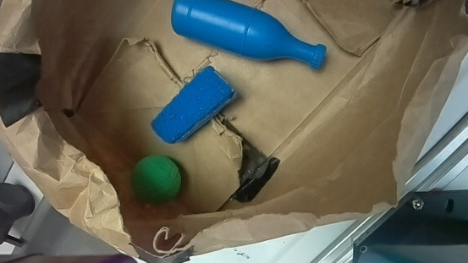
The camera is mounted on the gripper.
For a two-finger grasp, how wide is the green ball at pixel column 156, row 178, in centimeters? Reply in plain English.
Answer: Measured across, the green ball at pixel column 156, row 178 comes to 3.8 cm.
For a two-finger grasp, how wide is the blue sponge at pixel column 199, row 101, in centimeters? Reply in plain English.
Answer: Measured across, the blue sponge at pixel column 199, row 101 comes to 2.9 cm.
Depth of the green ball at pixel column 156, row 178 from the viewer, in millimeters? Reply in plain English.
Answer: The distance between the lens and the green ball at pixel column 156, row 178 is 215 mm.
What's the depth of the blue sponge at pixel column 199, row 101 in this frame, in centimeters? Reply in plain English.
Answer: From the lens, the blue sponge at pixel column 199, row 101 is about 19.8 cm away.
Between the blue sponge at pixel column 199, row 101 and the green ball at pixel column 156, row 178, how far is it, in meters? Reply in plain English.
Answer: Between the green ball at pixel column 156, row 178 and the blue sponge at pixel column 199, row 101, the distance is 0.068 m.
